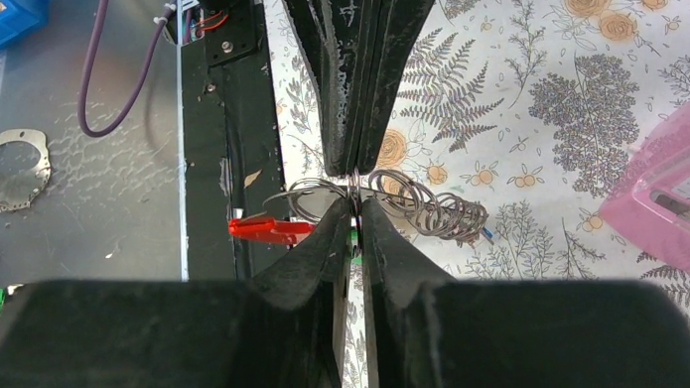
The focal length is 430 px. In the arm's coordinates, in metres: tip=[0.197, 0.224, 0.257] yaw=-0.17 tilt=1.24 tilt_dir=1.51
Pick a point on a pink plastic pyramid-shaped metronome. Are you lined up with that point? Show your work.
Pink plastic pyramid-shaped metronome: pixel (689, 204)
Where the gripper would land, going straight down: (451, 269)
Gap right in the picture ≈ 0.163 m
Gap up in the picture ≈ 0.028 m
Picture right, in the arm's axes = (cos(yaw), sin(yaw)) = (cos(-0.17), sin(-0.17)) = (0.986, -0.169)
Picture up, in the arm's axes = (-sin(yaw), cos(yaw)) = (0.169, 0.986)
Move = gap right * picture right + gap up * picture up = 0.163 * (0.986, -0.169) + 0.028 * (0.169, 0.986) = (0.165, 0.000) m
New position = tip + move = (0.197, 0.224) + (0.165, 0.000) = (0.362, 0.224) m
Distance to move = sqrt(0.165^2 + 0.000^2) = 0.165 m
Lined up (within 0.02 m)? 0.165 >= 0.02, so no
